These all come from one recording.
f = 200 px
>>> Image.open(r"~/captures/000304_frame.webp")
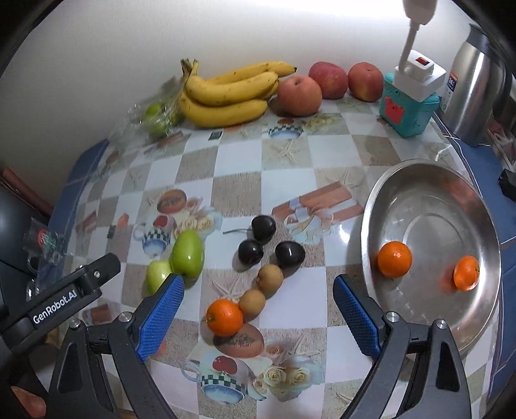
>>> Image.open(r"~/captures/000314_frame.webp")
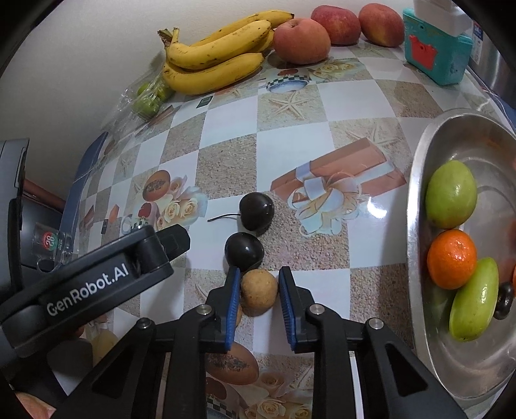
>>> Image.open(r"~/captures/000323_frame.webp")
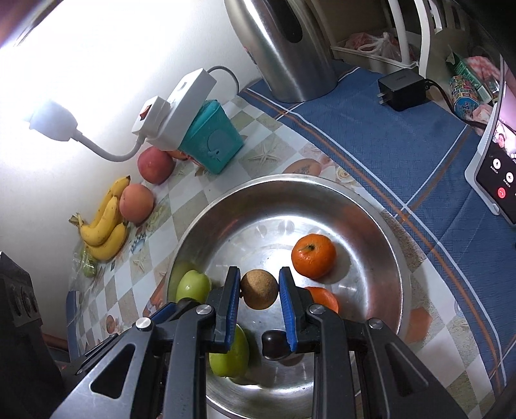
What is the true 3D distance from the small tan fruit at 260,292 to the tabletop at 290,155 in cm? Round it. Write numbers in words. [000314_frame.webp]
eleven centimetres

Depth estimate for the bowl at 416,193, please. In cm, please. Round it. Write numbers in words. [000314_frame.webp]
eight centimetres

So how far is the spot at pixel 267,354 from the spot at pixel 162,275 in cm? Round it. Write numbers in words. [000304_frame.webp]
thirteen centimetres

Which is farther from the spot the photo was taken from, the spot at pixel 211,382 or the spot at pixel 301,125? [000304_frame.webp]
the spot at pixel 301,125

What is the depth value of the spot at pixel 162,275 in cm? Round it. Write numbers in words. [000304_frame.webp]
nineteen centimetres

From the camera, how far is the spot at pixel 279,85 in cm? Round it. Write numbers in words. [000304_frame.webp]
twenty-six centimetres

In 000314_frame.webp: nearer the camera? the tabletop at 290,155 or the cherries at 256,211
the cherries

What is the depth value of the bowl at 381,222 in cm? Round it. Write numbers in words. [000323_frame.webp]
thirteen centimetres

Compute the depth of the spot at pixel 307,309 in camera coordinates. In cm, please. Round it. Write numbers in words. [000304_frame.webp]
seventeen centimetres

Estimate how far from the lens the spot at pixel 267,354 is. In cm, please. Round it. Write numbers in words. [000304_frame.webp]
sixteen centimetres

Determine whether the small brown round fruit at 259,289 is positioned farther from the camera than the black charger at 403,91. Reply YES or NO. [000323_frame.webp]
NO

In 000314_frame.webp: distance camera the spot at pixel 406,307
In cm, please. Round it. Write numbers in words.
nine centimetres

